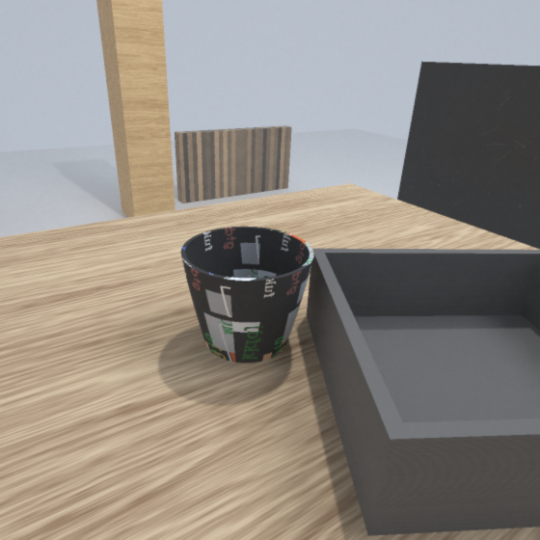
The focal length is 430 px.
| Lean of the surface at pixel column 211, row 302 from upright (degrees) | 10° |
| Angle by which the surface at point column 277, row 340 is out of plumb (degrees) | 13° |
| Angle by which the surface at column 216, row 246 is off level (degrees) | 81° |
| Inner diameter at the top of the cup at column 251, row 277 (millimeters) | 81 mm |
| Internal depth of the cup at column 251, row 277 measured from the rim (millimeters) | 66 mm |
